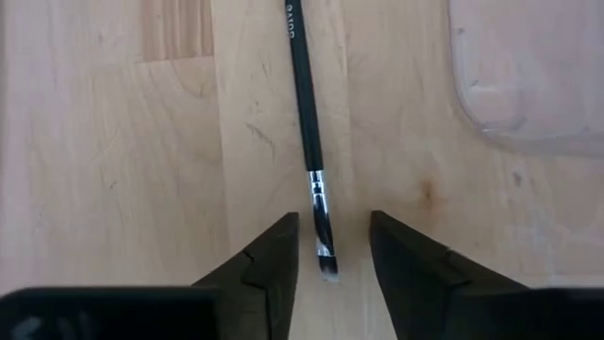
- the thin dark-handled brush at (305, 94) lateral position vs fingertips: left 0.4 inches
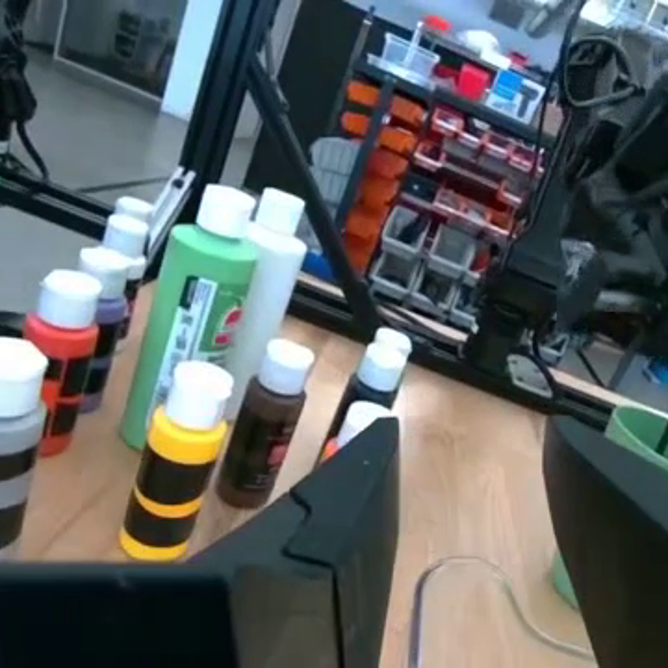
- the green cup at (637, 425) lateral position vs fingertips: right 5.3 inches
